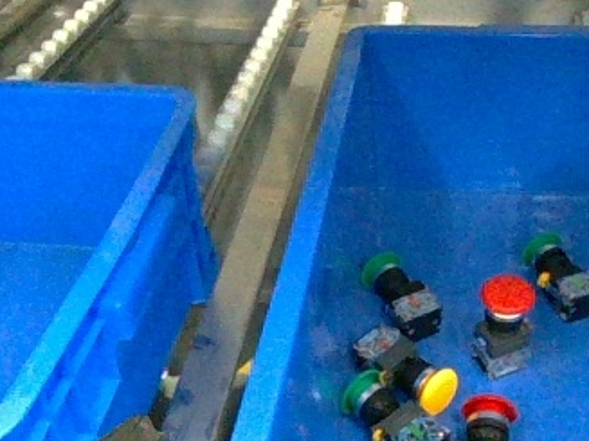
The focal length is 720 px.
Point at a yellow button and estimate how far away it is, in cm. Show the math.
Location: (440, 386)
Edges: (422, 407), (455, 374)
Apparent span = √((455 − 422)² + (407 − 374)²) = 47 px
Physical span ≈ 3.4 cm
Distance from the camera = focal length × physical span ÷ apparent span = 720 × 3.4 ÷ 47 = 52.1 cm
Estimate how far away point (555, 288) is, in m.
0.596
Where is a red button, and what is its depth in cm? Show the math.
Location: (508, 296)
Edges: (481, 295), (534, 295)
Apparent span = 534 − 481 = 53 px
Physical span ≈ 3.8 cm
Distance from the camera = focal length × physical span ÷ apparent span = 720 × 3.8 ÷ 53 = 51.6 cm
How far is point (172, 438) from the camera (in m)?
0.468
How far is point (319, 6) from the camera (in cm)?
103.5
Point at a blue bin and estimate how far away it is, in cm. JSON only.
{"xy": [8, 254], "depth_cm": 64.5}
